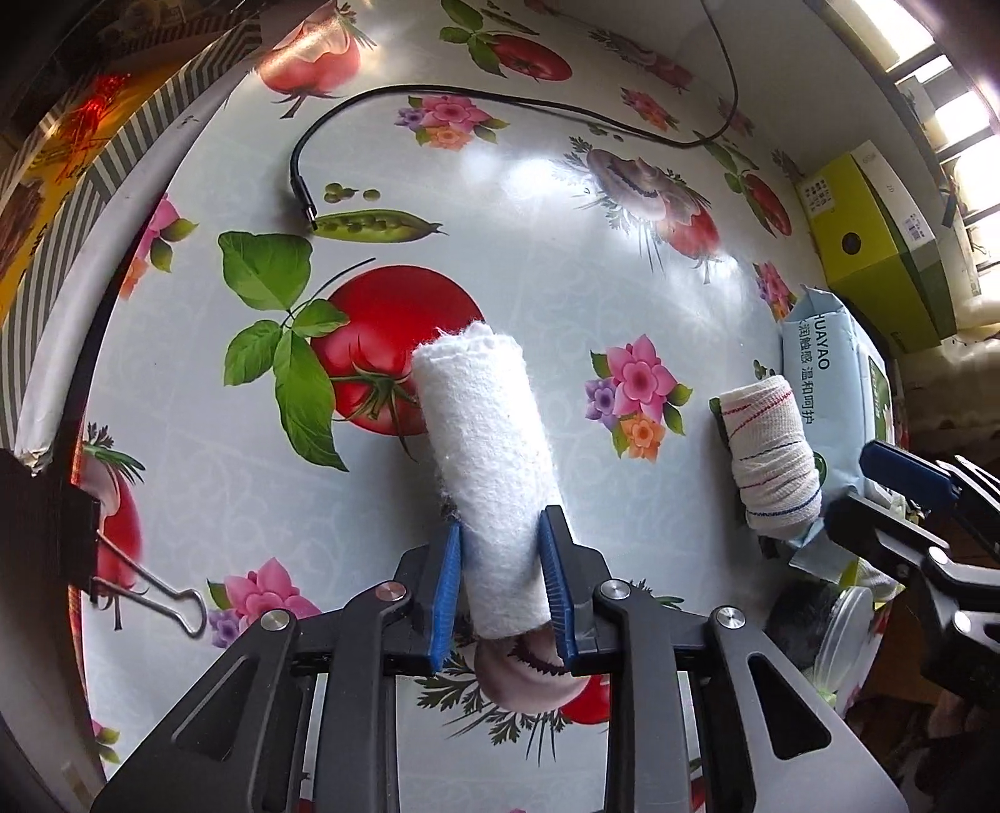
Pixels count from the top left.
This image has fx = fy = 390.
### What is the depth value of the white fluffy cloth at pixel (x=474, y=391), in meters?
about 0.108 m

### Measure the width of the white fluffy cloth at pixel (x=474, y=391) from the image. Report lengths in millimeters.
about 33 mm

